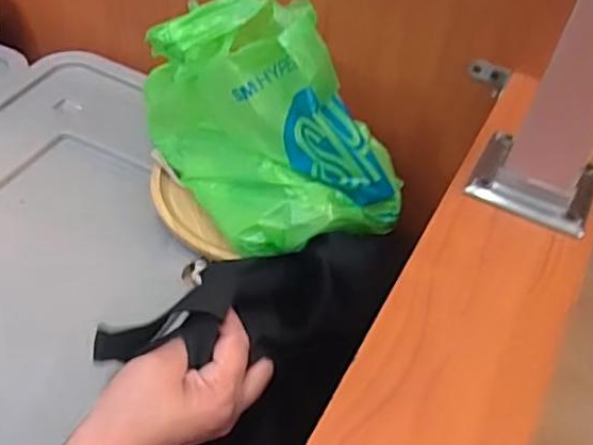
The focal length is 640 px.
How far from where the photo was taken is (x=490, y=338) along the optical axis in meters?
0.428

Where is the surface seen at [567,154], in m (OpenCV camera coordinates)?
(0.188, -0.046, 0.469)

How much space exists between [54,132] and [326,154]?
0.364m

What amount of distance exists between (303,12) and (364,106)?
0.295 metres

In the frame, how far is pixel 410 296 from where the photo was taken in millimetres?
432

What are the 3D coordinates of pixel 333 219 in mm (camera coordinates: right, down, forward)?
(31, -1, 565)

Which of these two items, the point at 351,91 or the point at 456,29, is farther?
the point at 351,91

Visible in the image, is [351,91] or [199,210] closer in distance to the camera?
[199,210]

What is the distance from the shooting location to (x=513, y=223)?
0.490 metres

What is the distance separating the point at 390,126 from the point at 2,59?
519 mm

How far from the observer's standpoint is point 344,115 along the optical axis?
0.574 metres

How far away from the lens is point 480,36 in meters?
0.690

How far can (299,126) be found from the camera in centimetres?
56.7

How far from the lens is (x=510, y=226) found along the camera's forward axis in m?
0.488

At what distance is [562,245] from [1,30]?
80.2 cm

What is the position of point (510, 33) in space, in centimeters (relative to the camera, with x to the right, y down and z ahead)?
(21.3, -18.8, 68.1)

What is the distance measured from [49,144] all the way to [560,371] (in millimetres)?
1230

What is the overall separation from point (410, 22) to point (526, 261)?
33.6 centimetres

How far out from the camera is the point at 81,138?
74.6 centimetres

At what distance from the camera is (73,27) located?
1193 millimetres
